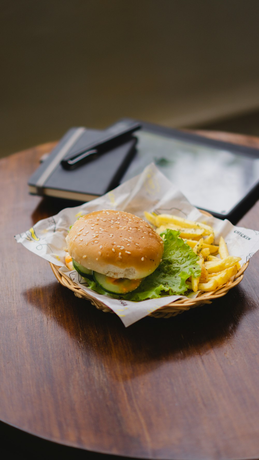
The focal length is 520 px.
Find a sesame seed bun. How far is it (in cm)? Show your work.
Location: (115, 244)
Opposite edges: (69, 233), (162, 255)
Span in pixels = sqrt((162 - 69)^2 + (255 - 233)^2) = 96 px
Actual span ≈ 10.2 cm
Depth = focal length * actual span / span in pixels = 520 * 10.2 / 96 = 55.2 cm
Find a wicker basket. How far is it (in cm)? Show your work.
Location: (163, 310)
Opposite edges: (58, 281), (238, 283)
Span in pixels = sqrt((238 - 58)^2 + (283 - 281)^2) = 180 px
Actual span ≈ 18.5 cm
Depth = focal length * actual span / span in pixels = 520 * 18.5 / 180 = 53.4 cm
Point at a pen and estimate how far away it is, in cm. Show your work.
Location: (101, 145)
Opposite edges: (64, 168), (137, 123)
Span in pixels = sqrt((137 - 64)^2 + (168 - 123)^2) = 86 px
Actual span ≈ 13.6 cm
Depth = focal length * actual span / span in pixels = 520 * 13.6 / 86 = 82.2 cm
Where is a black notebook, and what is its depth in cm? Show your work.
Location: (84, 173)
Opposite edges: (29, 186), (135, 150)
Span in pixels = sqrt((135 - 29)^2 + (186 - 150)^2) = 112 px
Actual span ≈ 16.4 cm
Depth = focal length * actual span / span in pixels = 520 * 16.4 / 112 = 76.1 cm
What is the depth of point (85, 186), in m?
0.73
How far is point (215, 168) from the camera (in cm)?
80.7
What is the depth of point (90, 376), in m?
0.50
